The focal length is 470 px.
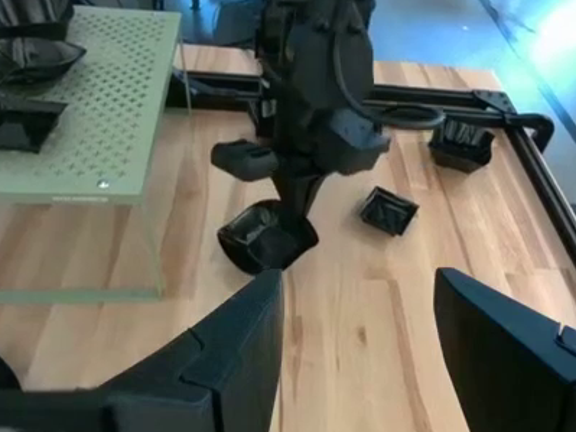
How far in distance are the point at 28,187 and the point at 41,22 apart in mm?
215

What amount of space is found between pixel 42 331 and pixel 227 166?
238mm

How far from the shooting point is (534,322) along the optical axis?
0.074 m

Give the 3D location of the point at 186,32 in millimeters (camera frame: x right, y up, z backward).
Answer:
(-537, 985, -2553)

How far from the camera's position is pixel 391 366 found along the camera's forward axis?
0.450 m

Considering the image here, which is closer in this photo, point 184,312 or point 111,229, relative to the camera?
point 184,312

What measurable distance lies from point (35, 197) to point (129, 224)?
0.181 metres

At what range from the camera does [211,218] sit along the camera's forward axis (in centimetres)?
56.5

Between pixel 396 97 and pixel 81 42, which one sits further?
pixel 396 97

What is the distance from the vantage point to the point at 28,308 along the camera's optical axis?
47.1 centimetres

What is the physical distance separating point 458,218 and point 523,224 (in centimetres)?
8.9

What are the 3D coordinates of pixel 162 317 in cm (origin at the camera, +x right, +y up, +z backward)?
(-12.3, -9.9, -47.3)

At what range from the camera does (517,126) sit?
0.709 metres

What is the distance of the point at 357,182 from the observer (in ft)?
2.052

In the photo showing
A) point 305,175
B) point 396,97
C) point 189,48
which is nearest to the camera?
point 305,175

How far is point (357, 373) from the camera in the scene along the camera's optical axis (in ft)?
1.456

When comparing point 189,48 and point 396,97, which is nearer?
point 396,97

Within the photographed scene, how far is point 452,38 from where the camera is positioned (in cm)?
287.0

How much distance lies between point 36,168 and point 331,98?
24.0cm

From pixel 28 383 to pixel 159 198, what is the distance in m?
0.241

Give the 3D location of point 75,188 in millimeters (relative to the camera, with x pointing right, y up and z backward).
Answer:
(-163, 21, -374)

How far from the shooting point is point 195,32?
2.567 metres

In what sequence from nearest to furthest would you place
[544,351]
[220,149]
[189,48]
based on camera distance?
[544,351], [220,149], [189,48]
